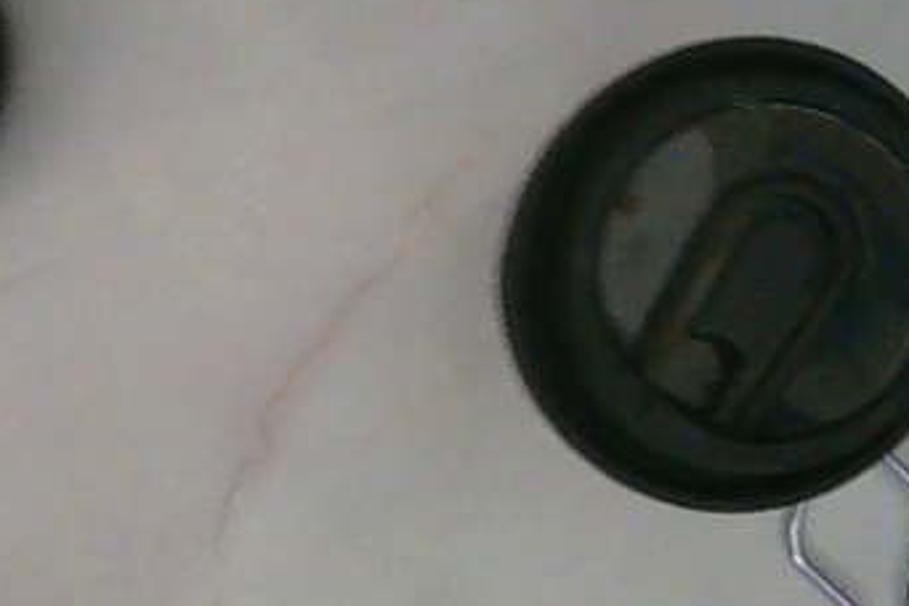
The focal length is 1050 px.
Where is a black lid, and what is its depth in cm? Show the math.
Pixel: (740, 272)
Opposite edges: (580, 112), (902, 434)
Apparent size = √((902 − 580)² + (434 − 112)²) = 455 px
Actual size ≈ 8.4 cm
Depth = focal length × actual size ÷ apparent size = 1050 × 8.4 ÷ 455 = 19.4 cm
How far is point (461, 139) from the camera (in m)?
0.303
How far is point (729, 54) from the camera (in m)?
0.185
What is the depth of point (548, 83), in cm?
30.1
